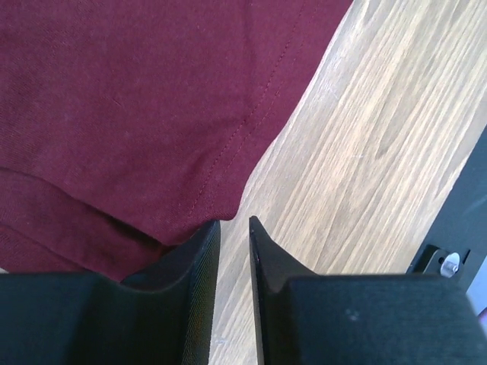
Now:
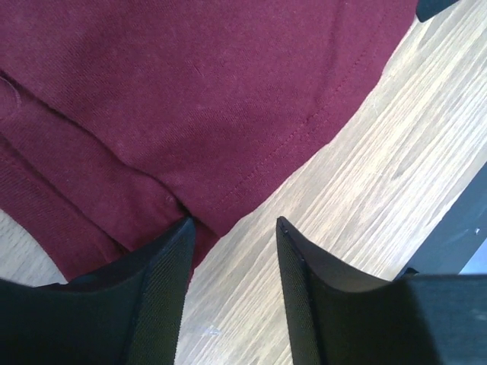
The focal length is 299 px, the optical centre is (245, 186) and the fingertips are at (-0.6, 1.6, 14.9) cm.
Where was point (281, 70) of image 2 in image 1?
[199, 82]
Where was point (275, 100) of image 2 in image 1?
[202, 111]
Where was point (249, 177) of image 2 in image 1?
[205, 188]
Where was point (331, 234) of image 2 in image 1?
[321, 226]
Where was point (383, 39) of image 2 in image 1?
[309, 25]
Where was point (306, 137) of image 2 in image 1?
[249, 137]
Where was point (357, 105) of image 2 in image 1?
[297, 95]
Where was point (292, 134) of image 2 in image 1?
[232, 136]
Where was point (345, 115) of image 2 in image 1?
[284, 108]
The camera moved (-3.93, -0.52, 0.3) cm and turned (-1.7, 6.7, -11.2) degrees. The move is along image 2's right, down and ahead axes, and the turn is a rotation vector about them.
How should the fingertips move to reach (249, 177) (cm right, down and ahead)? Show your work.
In image 1: (205, 188)
Lens distortion: small
Without the rotation = (205, 188) rotated by (1.7, -6.7, 11.2) degrees = (170, 168)
Disparity in x = 170 - 249 = -79 px
Pixels from centre = 170 - 245 = -75 px
Depth = (focal length * move right - pixels from centre * move ahead) / disparity = (299 * (-3.93) - (-75) * 0.3) / (-79) = (-1175.07 - (-22.5)) / (-79) = -1152.57 / (-79) = 14.6 cm
Right of the camera = (x - centre x) * depth / focal length = (249 - 245) * 14.6 / 299 = 0.2 cm
Down from the camera = (y - centre y) * depth / focal length = (177 - 186) * 14.6 / 299 = -0.4 cm
From the fingertips = (right, down, depth) - fingertips = (0.2, -0.4, 14.6) - (-0.6, 1.6, 14.9) = (0.8, -2.0, -0.3) cm
Is that point where the fingertips would close? maybe
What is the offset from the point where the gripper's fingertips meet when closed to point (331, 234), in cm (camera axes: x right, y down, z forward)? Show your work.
In image 1: (321, 226)
Lens distortion: small
Without the rotation = (321, 226) rotated by (1.7, -6.7, 11.2) degrees = (277, 227)
Disparity in x = 277 - 331 = -54 px
Pixels from centre = 277 - 245 = 32 px
Depth = (focal length * move right - pixels from centre * move ahead) / disparity = (299 * (-3.93) - 32 * 0.3) / (-54) = (-1175.07 - 9.6) / (-54) = -1184.67 / (-54) = 21.9 cm
Right of the camera = (x - centre x) * depth / focal length = (331 - 245) * 21.9 / 299 = 6.3 cm
Down from the camera = (y - centre y) * depth / focal length = (234 - 186) * 21.9 / 299 = 3.5 cm
From the fingertips = (right, down, depth) - fingertips = (6.3, 3.5, 21.9) - (-0.6, 1.6, 14.9) = (6.9, 1.9, 7.0) cm
Is that point where the fingertips would close? no
